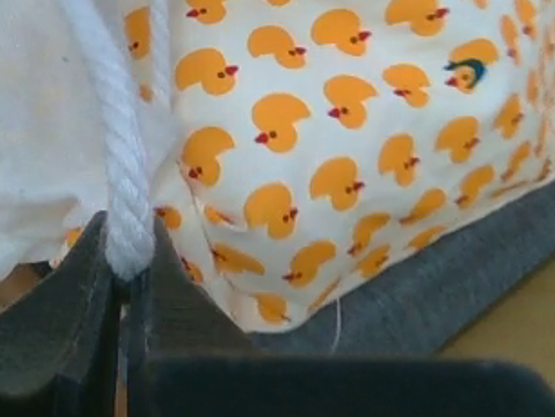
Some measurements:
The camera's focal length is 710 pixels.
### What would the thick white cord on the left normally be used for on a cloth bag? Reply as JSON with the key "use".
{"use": "pulling the bag closed or carrying it"}

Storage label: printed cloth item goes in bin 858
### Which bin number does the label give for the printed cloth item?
Bin 858

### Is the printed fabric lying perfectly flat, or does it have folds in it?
The fabric has some folds and creases, especially towards its lower left.

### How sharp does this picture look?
Rather soft and slightly blurry

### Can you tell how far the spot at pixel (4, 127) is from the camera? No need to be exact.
7 inches

